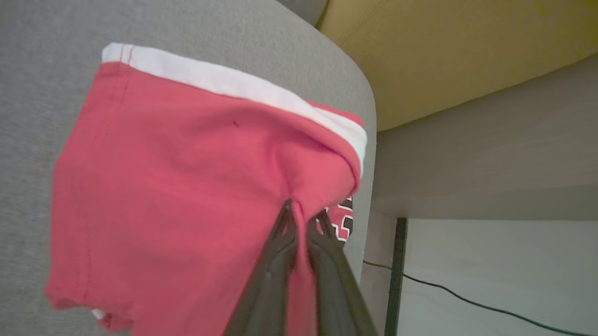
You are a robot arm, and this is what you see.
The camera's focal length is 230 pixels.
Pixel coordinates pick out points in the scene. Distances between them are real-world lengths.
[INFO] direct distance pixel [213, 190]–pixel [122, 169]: 56 mm
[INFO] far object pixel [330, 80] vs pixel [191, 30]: pixel [330, 80]
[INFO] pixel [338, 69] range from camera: 338 mm
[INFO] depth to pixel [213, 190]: 153 mm
